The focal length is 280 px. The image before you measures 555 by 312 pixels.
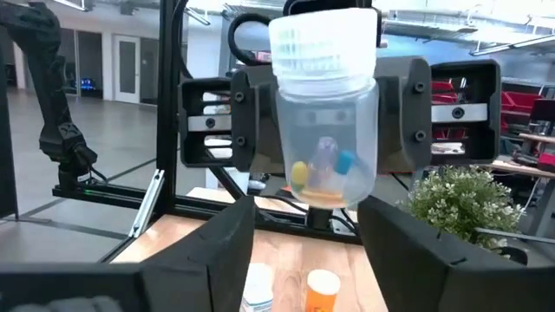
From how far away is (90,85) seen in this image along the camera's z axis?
448.3 centimetres

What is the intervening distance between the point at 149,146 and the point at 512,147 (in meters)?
4.11

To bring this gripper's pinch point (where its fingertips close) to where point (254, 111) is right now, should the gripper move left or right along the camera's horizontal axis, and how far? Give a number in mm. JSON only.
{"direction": "left", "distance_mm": 24}

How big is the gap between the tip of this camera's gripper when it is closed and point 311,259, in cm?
48.0

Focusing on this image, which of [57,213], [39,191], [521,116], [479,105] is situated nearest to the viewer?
[479,105]

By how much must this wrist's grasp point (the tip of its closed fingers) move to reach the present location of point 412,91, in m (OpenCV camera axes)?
(0.058, -0.052, 0.034)

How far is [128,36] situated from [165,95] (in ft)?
15.37

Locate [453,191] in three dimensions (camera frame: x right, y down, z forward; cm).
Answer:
(29.8, 5.9, 47.5)

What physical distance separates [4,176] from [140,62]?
10.275 feet

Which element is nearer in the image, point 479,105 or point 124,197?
point 479,105

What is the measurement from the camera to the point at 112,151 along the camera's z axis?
330.3 centimetres

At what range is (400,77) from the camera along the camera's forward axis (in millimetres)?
140

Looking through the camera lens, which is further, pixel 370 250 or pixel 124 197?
pixel 124 197

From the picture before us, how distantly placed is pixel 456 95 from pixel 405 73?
4.5cm

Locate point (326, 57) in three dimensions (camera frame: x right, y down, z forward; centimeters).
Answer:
(1.4, -3.0, 8.3)

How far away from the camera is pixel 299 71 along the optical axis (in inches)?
3.43

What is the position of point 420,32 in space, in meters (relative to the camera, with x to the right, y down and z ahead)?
(2.207, -1.943, 4.335)

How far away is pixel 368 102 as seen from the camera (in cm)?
9.1

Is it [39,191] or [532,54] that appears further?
[532,54]

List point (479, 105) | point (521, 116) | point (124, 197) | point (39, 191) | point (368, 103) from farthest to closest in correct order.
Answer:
1. point (521, 116)
2. point (39, 191)
3. point (124, 197)
4. point (479, 105)
5. point (368, 103)

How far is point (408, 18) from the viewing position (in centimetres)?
426.3

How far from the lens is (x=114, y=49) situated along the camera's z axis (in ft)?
14.39

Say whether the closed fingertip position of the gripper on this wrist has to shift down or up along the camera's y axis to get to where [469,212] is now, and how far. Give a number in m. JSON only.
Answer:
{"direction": "down", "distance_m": 0.074}

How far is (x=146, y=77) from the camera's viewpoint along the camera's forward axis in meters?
4.56

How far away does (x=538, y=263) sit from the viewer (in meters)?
2.19

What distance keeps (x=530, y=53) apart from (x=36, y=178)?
6508 mm

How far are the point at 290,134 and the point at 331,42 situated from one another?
0.03 metres
